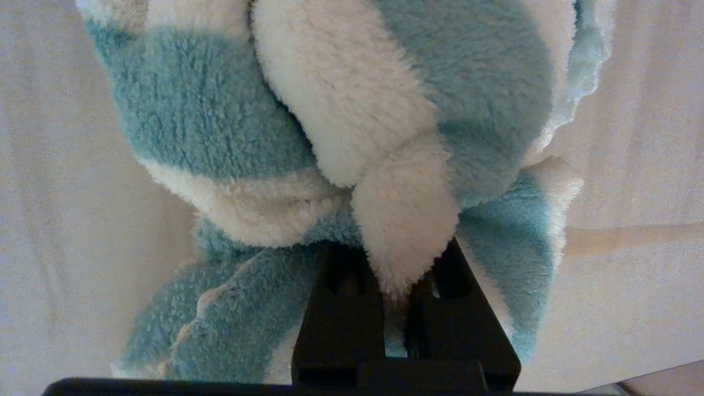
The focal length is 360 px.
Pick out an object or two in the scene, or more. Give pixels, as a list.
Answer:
- cloth [404, 220]

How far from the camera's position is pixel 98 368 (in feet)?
0.583
